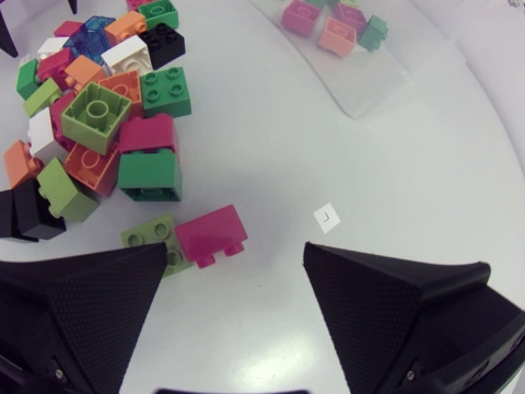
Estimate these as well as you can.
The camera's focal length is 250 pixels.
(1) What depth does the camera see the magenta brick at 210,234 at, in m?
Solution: 0.124 m or so.
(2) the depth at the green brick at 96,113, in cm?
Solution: The depth is 12.5 cm.
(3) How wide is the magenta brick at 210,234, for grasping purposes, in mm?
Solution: I'd estimate 20 mm.
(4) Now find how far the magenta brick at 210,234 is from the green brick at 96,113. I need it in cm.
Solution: They're about 9.7 cm apart.
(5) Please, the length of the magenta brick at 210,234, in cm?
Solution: close to 3.3 cm
